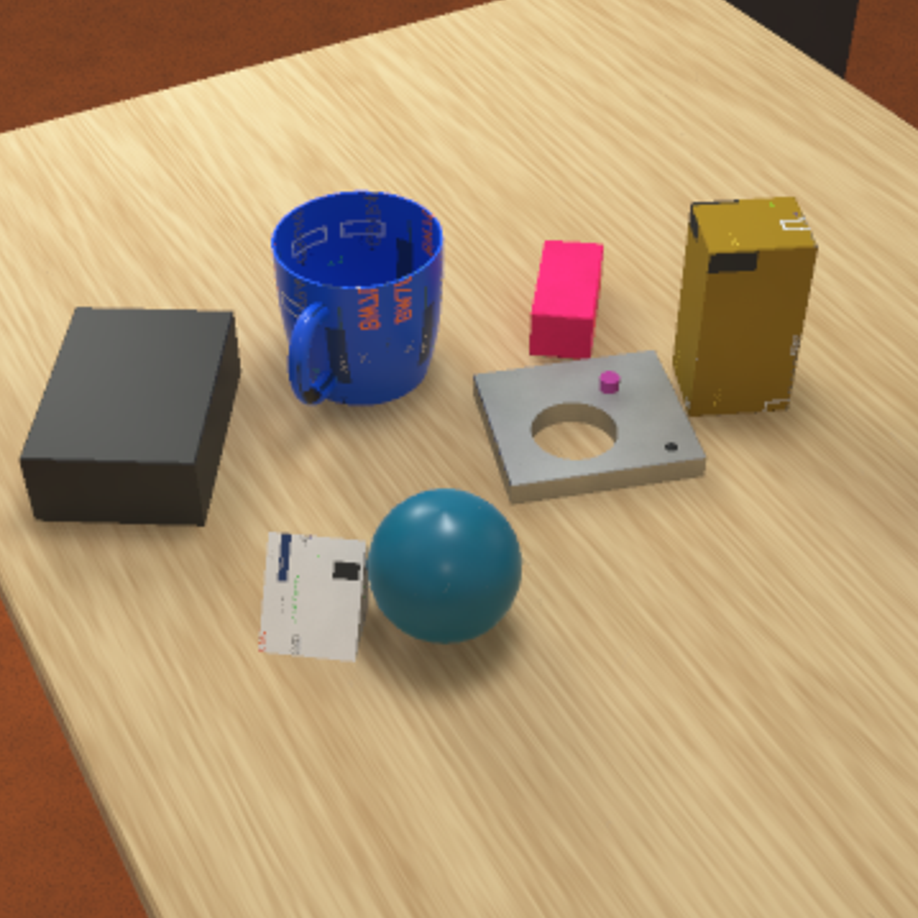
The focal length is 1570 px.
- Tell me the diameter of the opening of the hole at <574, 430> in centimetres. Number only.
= 4.3
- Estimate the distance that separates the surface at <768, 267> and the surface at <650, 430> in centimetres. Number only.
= 9.6
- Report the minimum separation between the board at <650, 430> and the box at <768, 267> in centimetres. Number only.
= 0.6
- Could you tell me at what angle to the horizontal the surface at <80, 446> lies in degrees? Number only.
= 1
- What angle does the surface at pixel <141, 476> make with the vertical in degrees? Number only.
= 1
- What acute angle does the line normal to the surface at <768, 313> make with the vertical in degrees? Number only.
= 90
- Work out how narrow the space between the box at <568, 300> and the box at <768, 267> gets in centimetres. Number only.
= 4.2
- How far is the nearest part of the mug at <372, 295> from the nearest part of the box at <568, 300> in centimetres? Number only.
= 4.7
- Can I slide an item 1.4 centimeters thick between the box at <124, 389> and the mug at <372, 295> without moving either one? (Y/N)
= Y.
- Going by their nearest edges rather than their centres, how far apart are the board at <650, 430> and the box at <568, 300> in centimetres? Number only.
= 1.3
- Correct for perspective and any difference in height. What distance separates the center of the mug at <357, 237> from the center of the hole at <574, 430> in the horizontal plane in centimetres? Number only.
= 12.7
